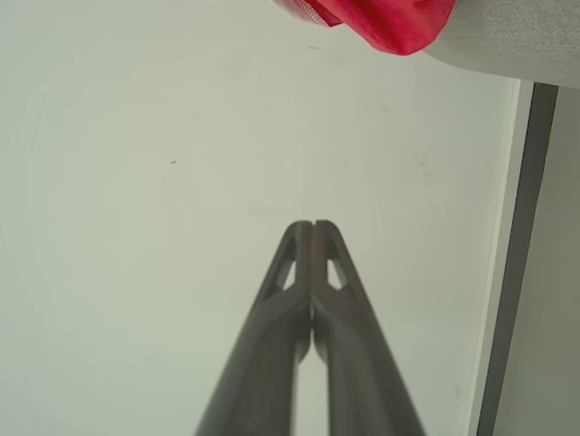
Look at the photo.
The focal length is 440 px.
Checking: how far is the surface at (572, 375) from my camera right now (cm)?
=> Around 64.0 cm.
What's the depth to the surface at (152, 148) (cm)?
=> Around 63.9 cm.
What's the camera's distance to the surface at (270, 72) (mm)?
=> 601 mm from the camera.
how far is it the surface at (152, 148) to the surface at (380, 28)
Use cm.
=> ~44.7 cm
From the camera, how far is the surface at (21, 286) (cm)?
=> Approximately 71.7 cm.
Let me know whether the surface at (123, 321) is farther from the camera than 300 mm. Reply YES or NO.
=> YES
